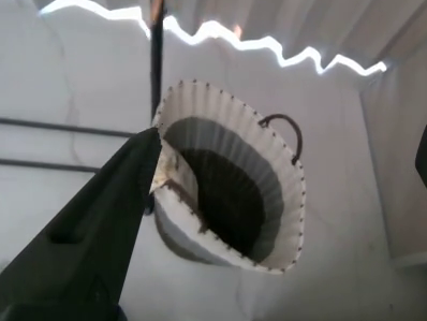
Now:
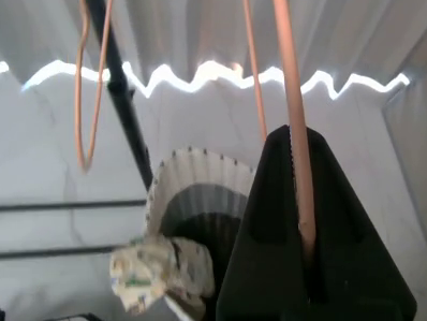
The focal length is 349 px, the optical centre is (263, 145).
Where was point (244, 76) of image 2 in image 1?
[242, 39]
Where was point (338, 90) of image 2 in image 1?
[324, 67]
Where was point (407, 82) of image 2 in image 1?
[384, 69]
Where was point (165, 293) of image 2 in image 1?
[166, 183]
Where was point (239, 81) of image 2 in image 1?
[237, 43]
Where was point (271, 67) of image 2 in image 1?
[268, 35]
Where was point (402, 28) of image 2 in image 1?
[387, 18]
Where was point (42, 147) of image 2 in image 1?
[50, 74]
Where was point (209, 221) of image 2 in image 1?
[197, 158]
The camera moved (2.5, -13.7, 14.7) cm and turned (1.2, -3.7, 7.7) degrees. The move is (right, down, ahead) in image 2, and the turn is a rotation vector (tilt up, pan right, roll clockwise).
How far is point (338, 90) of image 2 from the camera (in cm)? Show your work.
Same point in image 1: (324, 67)
Lens distortion: small
With the camera's turn undone = (324, 67) rotated by (-1.2, 3.7, -7.7) degrees = (336, 65)
Disparity in y = 65 - 90 = -25 px
Pixels from centre = 65 - 145 = -80 px
Depth = (focal length · move down - pixels from centre · move ahead) / disparity = (349 · (-13.7) - (-80) · 14.7) / (-25) = (-4781.3 - (-1176)) / (-25) = -3605.3 / (-25) = 144.2 cm
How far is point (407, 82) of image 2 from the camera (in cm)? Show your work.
Same point in image 1: (384, 69)
Lens distortion: small
With the camera's turn undone = (384, 69) rotated by (-1.2, 3.7, -7.7) degrees = (398, 58)
Disparity in y = 58 - 82 = -24 px
Pixels from centre = 58 - 145 = -87 px
Depth = (focal length · move down - pixels from centre · move ahead) / disparity = (349 · (-13.7) - (-87) · 14.7) / (-24) = (-4781.3 - (-1278.9)) / (-24) = -3502.4 / (-24) = 145.9 cm
